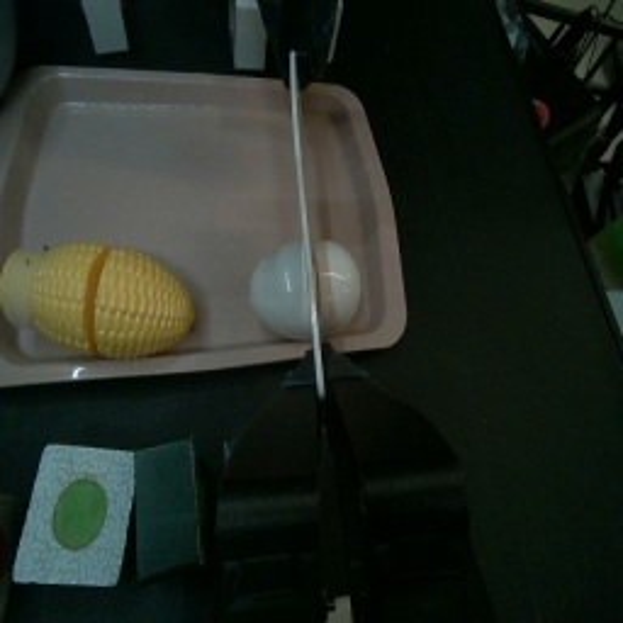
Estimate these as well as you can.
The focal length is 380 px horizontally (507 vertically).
Query: Because of the green disc, which side of the frame is the safe lane, left or right?
A) left
B) right
Result: B
Query: Placing a thin print of this photo face down on a lightbox and looking down through the paper, which side would the green disc appear on: left or right?
A) left
B) right
Result: B
Query: Would a gripper nudging the yellow plastic corn cob straight to the image's vertical midline push it right or left?
A) left
B) right
Result: B
Query: If I poke the yellow plastic corn cob on its right side, will it slide toward the centre of the photo?
A) no
B) yes
Result: A
